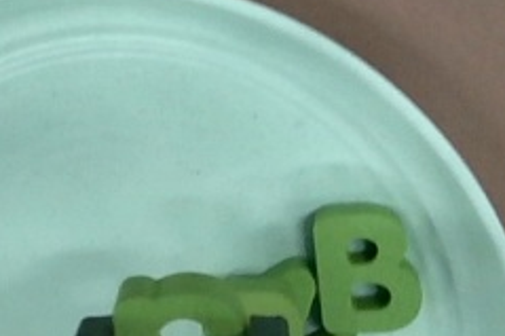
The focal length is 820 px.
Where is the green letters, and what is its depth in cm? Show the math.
Location: (353, 280)
Opposite edges: (356, 204), (375, 333)
Span in the image = sqrt((375 - 356)**2 + (333 - 204)**2) = 130 px
Physical span ~ 3.3 cm
Distance from the camera = focal length * physical span / span in the image = 820 * 3.3 / 130 = 20.8 cm
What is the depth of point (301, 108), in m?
0.196
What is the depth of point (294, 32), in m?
0.172
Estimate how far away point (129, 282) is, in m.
0.158
